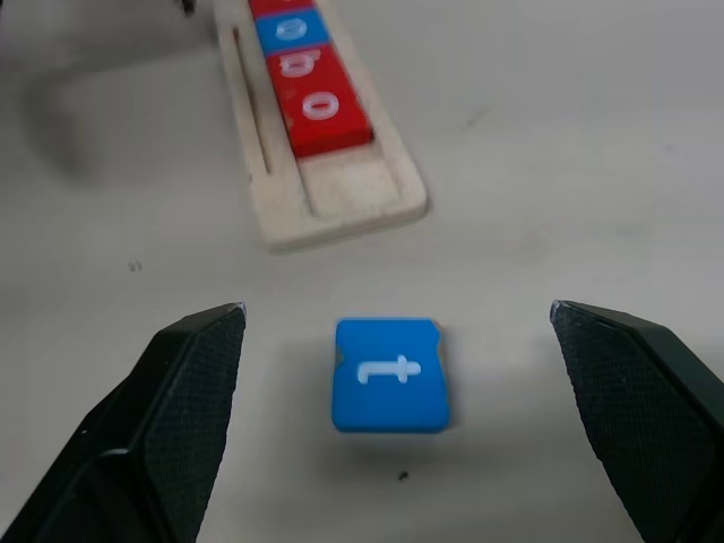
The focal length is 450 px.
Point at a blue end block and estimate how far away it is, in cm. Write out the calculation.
Pixel: (388, 389)
Opposite edges: (390, 319), (390, 432)
Apparent size = 432 − 319 = 113 px
True size ≈ 2.8 cm
Depth = focal length × true size ÷ apparent size = 450 × 2.8 ÷ 113 = 11.2 cm
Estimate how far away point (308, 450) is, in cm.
11.0
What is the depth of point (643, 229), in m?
0.14
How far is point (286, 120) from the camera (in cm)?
17.1
